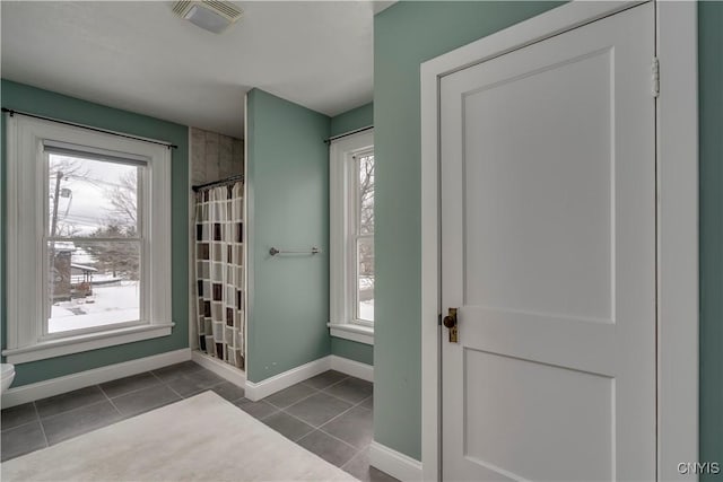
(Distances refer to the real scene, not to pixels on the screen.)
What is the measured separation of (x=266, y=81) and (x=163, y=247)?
193cm

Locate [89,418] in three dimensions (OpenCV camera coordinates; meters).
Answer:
(-1.88, 1.23, 2.27)

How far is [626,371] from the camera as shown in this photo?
1.09m

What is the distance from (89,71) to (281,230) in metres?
1.76

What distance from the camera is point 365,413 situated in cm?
233

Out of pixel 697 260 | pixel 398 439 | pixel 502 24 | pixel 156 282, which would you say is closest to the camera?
pixel 697 260

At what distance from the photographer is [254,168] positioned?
8.53ft

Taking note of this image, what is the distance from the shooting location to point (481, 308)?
1.41 m

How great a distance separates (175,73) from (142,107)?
2.85ft

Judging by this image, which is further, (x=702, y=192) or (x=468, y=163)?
(x=468, y=163)

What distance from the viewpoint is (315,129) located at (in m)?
3.09

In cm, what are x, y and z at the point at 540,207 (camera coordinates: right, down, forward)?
(69, -13, 126)

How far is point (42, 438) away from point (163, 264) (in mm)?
1579

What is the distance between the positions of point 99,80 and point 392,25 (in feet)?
7.47

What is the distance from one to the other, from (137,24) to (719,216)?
2.73 m

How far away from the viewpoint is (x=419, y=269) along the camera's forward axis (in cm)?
161

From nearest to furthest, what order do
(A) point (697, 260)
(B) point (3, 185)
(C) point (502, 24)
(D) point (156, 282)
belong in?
(A) point (697, 260)
(C) point (502, 24)
(B) point (3, 185)
(D) point (156, 282)

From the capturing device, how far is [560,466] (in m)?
1.23

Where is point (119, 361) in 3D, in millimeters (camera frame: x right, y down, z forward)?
(-2210, 1102, 2986)

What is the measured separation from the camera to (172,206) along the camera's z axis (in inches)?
131

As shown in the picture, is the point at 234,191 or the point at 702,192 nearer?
the point at 702,192

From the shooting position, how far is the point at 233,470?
1.74m
